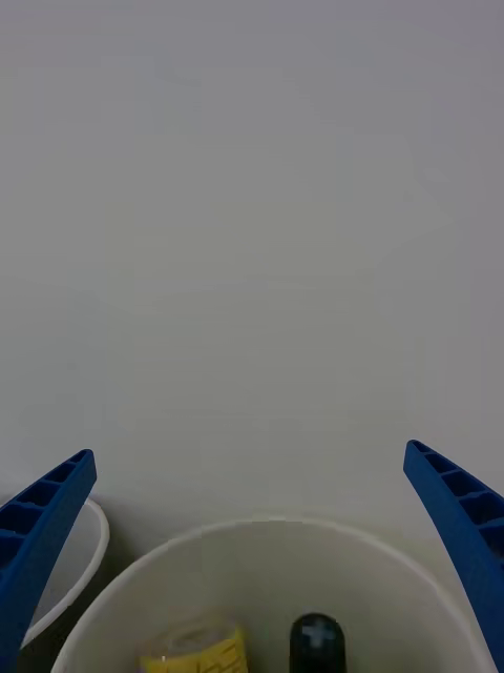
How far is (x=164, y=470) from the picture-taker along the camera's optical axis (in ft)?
1.00

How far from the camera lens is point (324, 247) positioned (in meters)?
0.25

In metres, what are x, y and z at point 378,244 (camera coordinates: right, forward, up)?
(0.076, 0.243, 0.055)

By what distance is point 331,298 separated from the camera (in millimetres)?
254

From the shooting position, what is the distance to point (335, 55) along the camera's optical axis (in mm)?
233

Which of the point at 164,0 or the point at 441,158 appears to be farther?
the point at 164,0

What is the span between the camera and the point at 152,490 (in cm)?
31.3

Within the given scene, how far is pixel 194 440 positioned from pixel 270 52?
0.25 meters

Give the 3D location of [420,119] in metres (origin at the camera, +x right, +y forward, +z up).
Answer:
(0.095, 0.227, 0.121)

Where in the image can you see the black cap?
(315, 639)

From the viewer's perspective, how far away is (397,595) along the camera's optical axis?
245 mm

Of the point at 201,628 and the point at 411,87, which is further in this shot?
the point at 201,628

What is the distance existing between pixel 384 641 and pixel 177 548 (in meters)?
0.14

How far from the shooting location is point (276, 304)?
0.857 ft

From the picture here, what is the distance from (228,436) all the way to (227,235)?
0.14 meters

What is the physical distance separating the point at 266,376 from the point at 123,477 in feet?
0.47

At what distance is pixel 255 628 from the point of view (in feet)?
0.91

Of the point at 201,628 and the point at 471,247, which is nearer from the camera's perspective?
the point at 471,247
